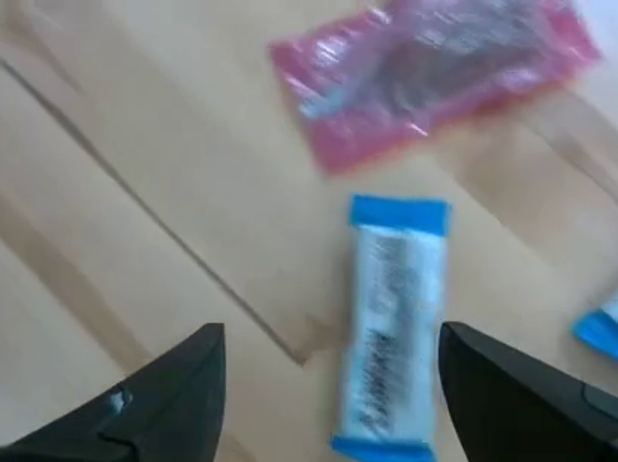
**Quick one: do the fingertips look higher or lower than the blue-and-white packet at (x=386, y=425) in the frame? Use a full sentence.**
In the frame, the fingertips appear higher than the blue-and-white packet at (x=386, y=425).

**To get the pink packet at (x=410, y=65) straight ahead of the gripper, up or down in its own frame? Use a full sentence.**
To aim directly at the pink packet at (x=410, y=65), the end effector must shift, in its own frame, up.

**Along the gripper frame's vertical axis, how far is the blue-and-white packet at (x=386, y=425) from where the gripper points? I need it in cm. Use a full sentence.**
The gripper's vertical error to the blue-and-white packet at (x=386, y=425), expressed in its own frame, is 4.6 centimetres down.

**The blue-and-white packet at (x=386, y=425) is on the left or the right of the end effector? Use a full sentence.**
To line up with the blue-and-white packet at (x=386, y=425), the gripper must shift right.

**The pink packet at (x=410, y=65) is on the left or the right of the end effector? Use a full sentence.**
To line up with the pink packet at (x=410, y=65), the gripper must shift right.

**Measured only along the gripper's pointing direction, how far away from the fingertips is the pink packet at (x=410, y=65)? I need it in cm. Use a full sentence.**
Along the gripper's pointing direction, the pink packet at (x=410, y=65) lies ahead of the fingertips by 10.4 centimetres.

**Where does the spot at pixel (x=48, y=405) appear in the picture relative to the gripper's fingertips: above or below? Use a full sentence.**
In the picture, the spot at pixel (x=48, y=405) is below the gripper's fingertips.

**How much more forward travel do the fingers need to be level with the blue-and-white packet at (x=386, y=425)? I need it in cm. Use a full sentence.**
Projected onto the approach axis, the distance from the fingertips to the blue-and-white packet at (x=386, y=425) comes to 3.2 centimetres.

